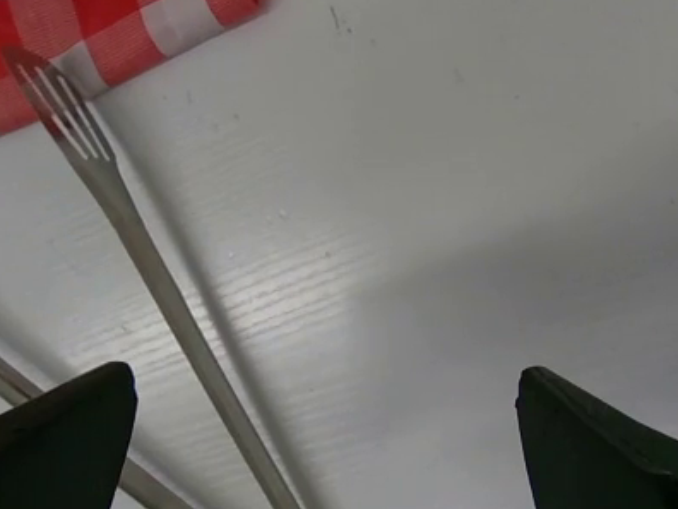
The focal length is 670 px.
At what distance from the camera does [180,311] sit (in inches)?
10.96

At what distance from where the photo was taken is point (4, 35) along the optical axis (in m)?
0.294

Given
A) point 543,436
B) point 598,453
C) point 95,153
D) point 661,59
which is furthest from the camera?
point 95,153

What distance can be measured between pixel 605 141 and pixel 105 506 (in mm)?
216

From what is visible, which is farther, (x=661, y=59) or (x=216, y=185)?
(x=216, y=185)

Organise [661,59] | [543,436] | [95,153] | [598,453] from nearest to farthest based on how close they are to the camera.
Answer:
[598,453], [543,436], [661,59], [95,153]

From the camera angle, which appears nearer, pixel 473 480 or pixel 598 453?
pixel 598 453

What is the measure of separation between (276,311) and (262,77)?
0.317 feet

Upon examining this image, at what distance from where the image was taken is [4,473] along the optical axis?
9.5 centimetres

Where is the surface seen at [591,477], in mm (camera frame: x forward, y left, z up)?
(103, -40, -35)

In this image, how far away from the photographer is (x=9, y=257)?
306 mm

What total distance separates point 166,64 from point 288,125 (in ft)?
0.196

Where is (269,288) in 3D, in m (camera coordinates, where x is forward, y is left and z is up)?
(0.284, 0.029, -0.015)

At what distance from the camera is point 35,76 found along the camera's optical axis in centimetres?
27.8

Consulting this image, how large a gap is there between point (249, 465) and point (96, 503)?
160 mm

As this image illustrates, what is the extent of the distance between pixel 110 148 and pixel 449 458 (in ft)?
0.635

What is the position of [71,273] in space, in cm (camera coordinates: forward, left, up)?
(30.1, 11.9, -0.9)

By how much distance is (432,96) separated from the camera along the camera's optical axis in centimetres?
27.0

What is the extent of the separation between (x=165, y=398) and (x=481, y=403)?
0.137 metres

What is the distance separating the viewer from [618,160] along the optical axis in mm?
257

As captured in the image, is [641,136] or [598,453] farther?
[641,136]

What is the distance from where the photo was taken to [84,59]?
0.287 meters

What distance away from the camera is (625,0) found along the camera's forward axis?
0.256 metres
